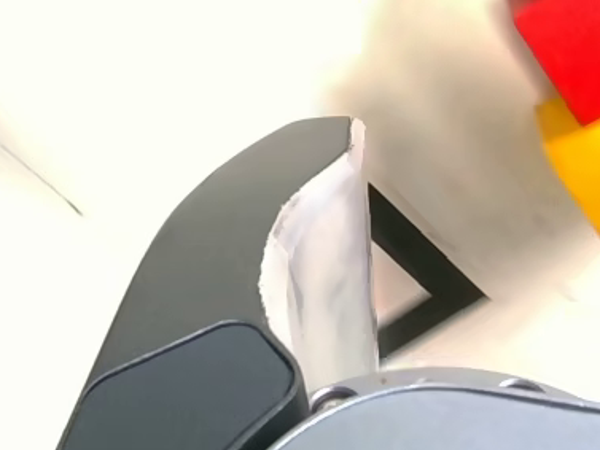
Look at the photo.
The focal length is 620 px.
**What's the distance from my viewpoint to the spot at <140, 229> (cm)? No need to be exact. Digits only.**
28

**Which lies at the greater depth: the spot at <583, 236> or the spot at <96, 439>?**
spot at <583, 236>

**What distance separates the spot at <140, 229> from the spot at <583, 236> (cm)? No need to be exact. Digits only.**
19

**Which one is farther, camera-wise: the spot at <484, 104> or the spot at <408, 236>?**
spot at <408, 236>

